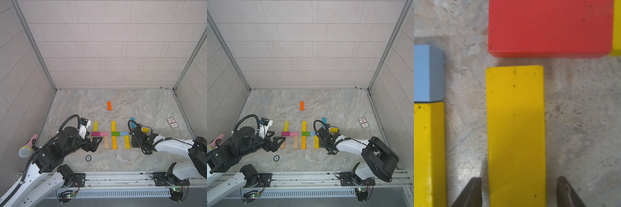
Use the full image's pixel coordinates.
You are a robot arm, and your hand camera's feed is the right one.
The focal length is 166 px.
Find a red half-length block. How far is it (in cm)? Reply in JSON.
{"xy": [549, 22], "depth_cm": 8.3}
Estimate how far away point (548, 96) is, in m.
0.097
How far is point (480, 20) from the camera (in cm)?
10.1
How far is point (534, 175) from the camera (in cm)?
8.4
